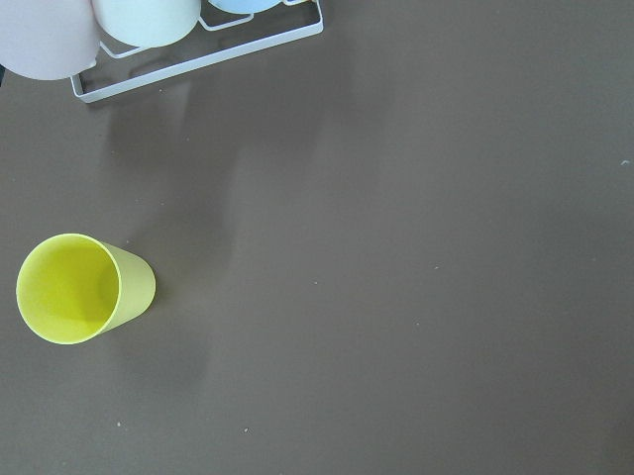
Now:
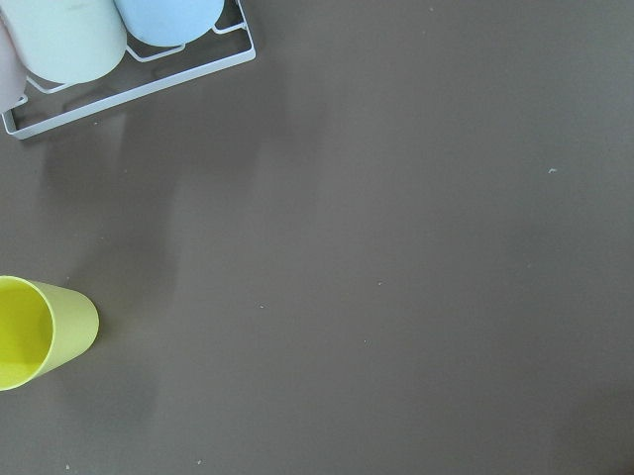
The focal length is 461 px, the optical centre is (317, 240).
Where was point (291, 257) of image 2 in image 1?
[347, 236]
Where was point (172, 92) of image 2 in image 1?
[237, 63]
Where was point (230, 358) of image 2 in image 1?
[281, 331]
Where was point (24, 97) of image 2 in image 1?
[93, 61]
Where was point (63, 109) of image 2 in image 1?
[129, 75]
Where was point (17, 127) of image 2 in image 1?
[84, 90]
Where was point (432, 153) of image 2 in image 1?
[499, 138]
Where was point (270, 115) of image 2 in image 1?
[335, 90]
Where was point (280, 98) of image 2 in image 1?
[346, 73]
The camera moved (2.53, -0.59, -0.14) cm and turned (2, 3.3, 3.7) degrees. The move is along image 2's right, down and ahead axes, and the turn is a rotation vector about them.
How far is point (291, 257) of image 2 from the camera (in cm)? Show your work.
In image 1: (347, 236)
Lens distortion: small
Without the rotation = (347, 236) rotated by (-2, -3.3, -3.7) degrees = (321, 251)
Shift in x = 321 − 291 = 30 px
Pixels from centre = 321 − 317 = 4 px
Depth = (focal length × move right − pixels from centre × move ahead) / shift = (461 × 2.53 − 4 × (-0.14)) / 30 = (1166.33 − (-0.56)) / 30 = 1166.89 / 30 = 38.9 cm
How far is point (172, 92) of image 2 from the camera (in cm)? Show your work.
In image 1: (237, 63)
Lens distortion: small
Without the rotation = (237, 63) rotated by (-2, -3.3, -3.7) degrees = (200, 86)
Shift in x = 200 − 172 = 28 px
Pixels from centre = 200 − 317 = -117 px
Depth = (focal length × move right − pixels from centre × move ahead) / shift = (461 × 2.53 − (-117) × (-0.14)) / 28 = (1166.33 − 16.38) / 28 = 1149.95 / 28 = 41.1 cm
